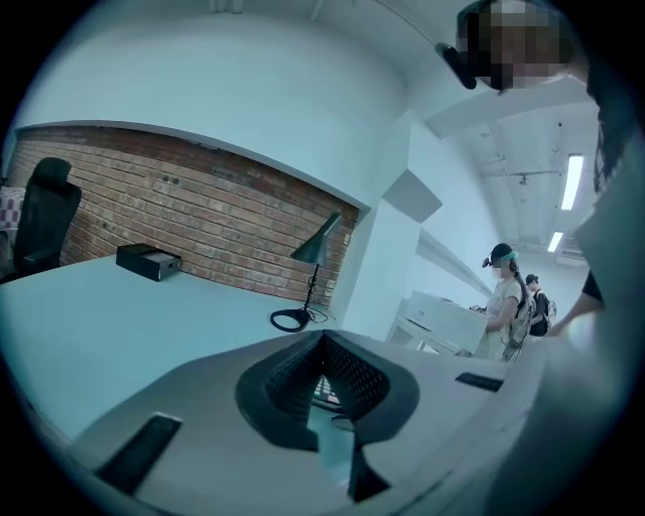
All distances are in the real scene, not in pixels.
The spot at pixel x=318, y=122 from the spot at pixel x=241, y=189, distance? Around 54.6 cm.
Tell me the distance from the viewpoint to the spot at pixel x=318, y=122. Around 65.8 cm.
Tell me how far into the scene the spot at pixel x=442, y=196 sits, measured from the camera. Around 77.1 cm.
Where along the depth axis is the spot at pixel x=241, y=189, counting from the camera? Around 69.1 cm.
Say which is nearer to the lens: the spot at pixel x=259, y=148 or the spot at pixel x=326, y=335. The spot at pixel x=326, y=335.
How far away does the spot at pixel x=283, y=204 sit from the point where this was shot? Around 78.1 cm.
